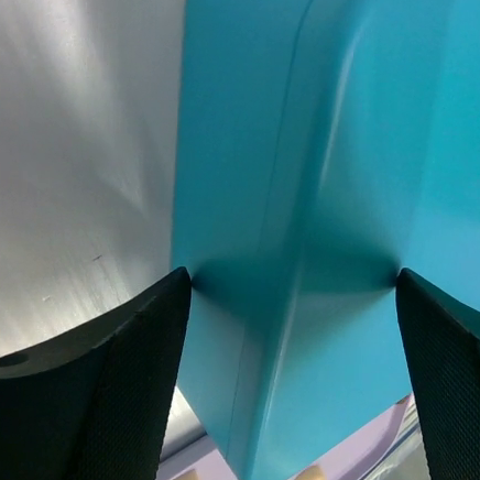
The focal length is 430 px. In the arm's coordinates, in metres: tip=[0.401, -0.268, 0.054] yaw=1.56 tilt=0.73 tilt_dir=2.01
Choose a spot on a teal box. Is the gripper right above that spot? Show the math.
Teal box: pixel (380, 108)
Going straight down, the gripper lands at: (291, 278)
Offset right in the picture ~ 0.003 m
Offset up in the picture ~ 0.066 m
Picture right, in the arm's axes = (cos(yaw), sin(yaw)) = (cos(1.56), sin(1.56)) = (0.011, 1.000)
Picture up, in the arm's axes = (-sin(yaw), cos(yaw)) = (-1.000, 0.011)
Move = offset right * picture right + offset up * picture up = 0.003 * (0.011, 1.000) + 0.066 * (-1.000, 0.011) = (-0.066, 0.004) m
Target = tip + move = (0.401, -0.268) + (-0.066, 0.004) = (0.335, -0.264) m
Length of the move = sqrt((-0.066)**2 + 0.004**2) = 0.066 m
Lined up (within 0.02 m)? 0.066 >= 0.02, so no
